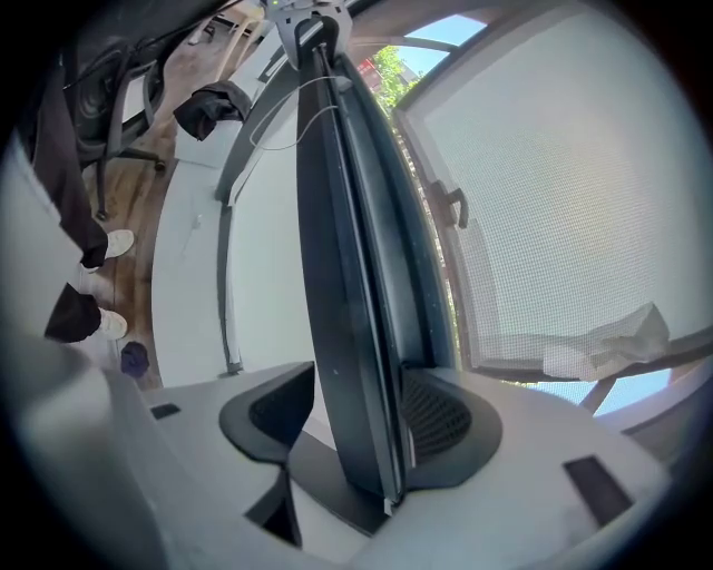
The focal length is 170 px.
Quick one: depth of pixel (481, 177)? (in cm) 28.3
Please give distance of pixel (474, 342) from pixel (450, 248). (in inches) 8.5
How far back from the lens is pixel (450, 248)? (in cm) 34.8
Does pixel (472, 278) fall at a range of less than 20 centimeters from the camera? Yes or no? No.
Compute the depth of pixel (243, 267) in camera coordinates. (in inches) 22.8
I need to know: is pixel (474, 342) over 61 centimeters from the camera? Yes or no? No.
